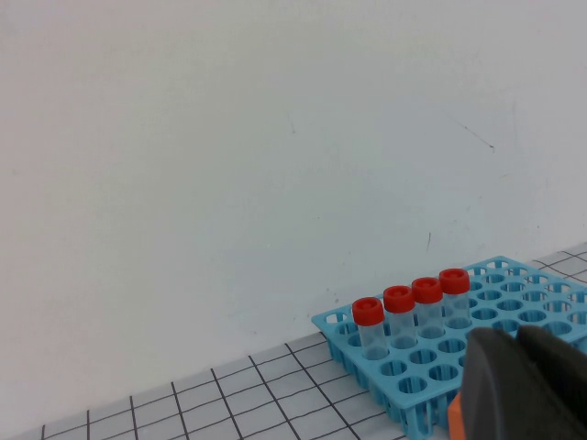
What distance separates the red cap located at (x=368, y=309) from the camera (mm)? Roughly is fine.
498
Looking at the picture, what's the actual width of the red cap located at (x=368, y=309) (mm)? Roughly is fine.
26
